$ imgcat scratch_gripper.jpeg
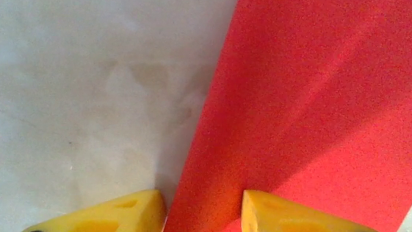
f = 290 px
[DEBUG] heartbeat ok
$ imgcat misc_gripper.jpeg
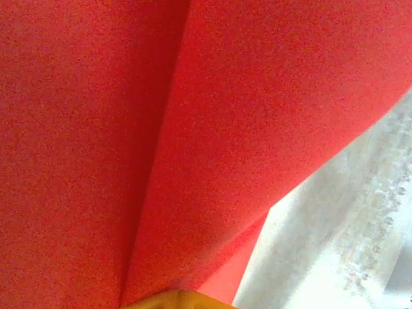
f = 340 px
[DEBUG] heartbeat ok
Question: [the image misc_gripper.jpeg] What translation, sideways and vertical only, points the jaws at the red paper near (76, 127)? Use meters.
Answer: 0.018 metres left / 0.054 metres up

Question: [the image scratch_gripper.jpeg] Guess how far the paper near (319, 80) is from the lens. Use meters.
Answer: 0.089 metres

